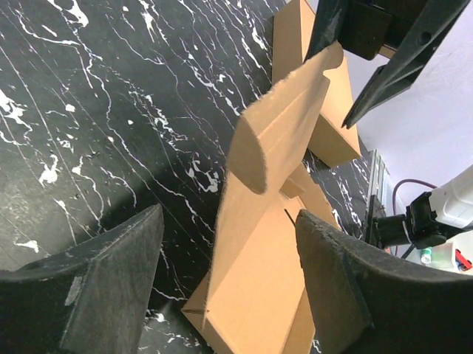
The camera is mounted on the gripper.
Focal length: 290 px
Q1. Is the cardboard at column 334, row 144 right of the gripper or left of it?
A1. right

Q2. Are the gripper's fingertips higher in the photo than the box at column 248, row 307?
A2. yes

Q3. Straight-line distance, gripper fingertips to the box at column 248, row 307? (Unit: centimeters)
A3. 18

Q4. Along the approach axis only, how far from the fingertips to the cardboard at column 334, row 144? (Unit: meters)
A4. 0.27

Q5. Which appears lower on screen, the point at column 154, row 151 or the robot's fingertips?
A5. the robot's fingertips

